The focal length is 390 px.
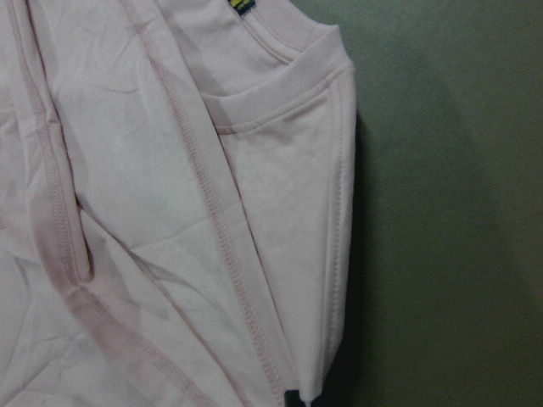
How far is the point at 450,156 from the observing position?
0.195 metres

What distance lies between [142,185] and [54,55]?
0.374 ft

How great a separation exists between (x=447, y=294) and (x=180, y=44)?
0.675 feet

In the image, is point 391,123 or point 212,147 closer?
point 391,123

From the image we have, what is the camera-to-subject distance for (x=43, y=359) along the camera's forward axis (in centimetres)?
26.5

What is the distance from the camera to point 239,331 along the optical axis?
8.63 inches

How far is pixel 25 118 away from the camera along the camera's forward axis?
27.0 cm

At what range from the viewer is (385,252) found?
204mm

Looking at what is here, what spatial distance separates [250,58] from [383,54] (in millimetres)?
73

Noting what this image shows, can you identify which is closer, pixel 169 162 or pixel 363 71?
pixel 363 71

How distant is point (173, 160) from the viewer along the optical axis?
0.238 metres

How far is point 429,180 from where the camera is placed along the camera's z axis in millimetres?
198

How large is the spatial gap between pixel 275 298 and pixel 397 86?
0.127 m

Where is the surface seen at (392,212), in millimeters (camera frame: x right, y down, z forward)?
(62, 5, 203)

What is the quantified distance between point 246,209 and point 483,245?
4.81 inches

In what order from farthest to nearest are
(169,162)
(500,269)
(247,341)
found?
(169,162), (247,341), (500,269)

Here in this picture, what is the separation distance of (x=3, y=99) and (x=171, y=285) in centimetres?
18.3

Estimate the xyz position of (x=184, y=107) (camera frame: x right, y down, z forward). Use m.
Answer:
(-0.053, -0.057, 0.236)

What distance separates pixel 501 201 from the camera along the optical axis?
189 mm

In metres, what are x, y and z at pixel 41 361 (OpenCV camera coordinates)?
(-0.158, 0.109, 0.266)

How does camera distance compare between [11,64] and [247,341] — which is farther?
[11,64]

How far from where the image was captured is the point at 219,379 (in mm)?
220

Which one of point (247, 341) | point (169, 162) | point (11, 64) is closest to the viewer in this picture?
point (247, 341)
